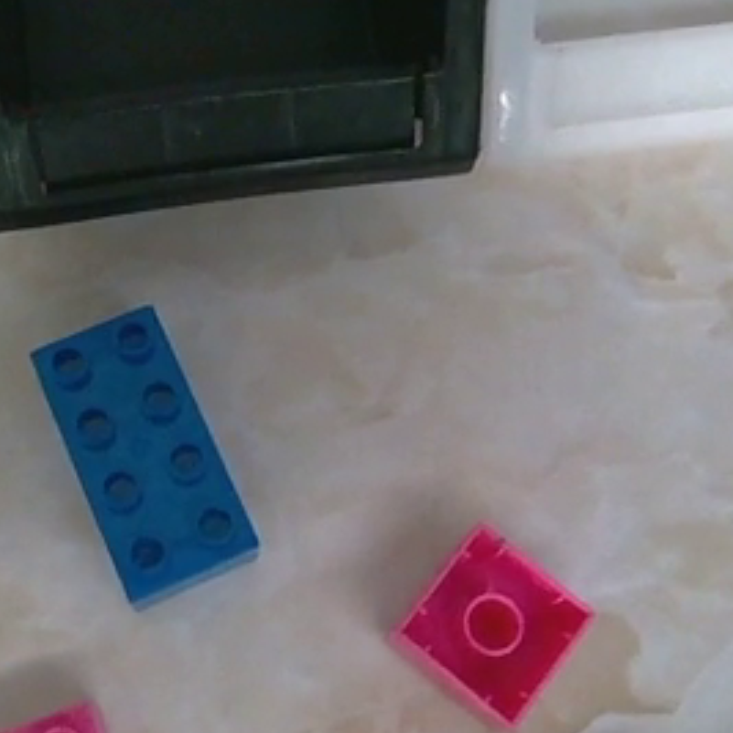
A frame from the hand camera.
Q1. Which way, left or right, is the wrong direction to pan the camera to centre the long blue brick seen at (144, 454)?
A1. right

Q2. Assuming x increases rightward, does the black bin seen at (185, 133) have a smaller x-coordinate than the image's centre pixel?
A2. yes

